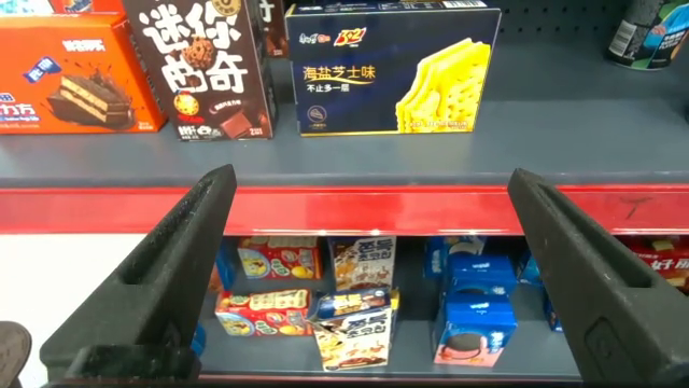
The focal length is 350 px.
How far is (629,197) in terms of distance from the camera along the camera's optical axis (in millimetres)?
285

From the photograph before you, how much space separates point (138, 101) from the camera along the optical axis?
1.029 feet

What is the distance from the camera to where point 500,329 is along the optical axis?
0.484 meters

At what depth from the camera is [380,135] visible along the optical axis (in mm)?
328

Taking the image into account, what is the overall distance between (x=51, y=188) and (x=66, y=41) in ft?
0.389

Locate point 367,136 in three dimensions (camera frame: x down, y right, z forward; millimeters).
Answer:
(-54, 21, 328)

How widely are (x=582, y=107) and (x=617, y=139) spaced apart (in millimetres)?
59

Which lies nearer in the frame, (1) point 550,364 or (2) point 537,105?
(2) point 537,105

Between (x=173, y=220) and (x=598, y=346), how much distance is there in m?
0.107

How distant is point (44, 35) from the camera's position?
0.281 metres

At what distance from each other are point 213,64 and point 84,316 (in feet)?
0.813

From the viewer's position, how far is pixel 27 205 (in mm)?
290

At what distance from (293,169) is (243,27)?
111 mm

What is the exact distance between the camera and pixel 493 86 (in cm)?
39.7

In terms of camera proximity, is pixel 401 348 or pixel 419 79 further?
pixel 401 348

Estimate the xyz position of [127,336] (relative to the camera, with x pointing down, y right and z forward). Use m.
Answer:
(0.026, -0.040, 0.066)

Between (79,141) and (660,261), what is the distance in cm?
84.1

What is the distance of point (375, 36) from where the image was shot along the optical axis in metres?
0.272

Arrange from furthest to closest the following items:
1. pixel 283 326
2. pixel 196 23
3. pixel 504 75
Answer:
pixel 283 326, pixel 504 75, pixel 196 23

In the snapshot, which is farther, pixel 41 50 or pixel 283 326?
pixel 283 326

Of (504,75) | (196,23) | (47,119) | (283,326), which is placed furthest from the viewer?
(283,326)

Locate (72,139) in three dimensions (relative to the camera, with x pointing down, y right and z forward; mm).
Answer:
(-52, -257, 333)

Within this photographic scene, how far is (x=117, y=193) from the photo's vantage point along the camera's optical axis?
28.8 centimetres
